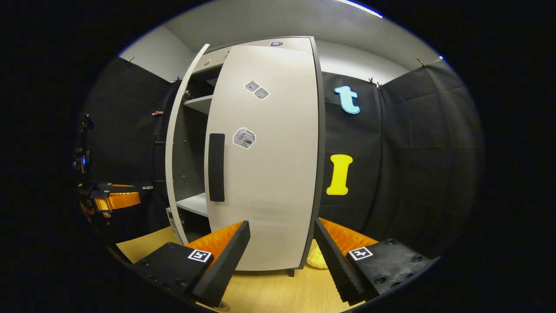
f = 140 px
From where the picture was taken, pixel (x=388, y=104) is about 71.8 cm away.
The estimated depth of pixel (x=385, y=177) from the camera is 75.3 cm.
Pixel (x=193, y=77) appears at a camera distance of 39.5 cm.
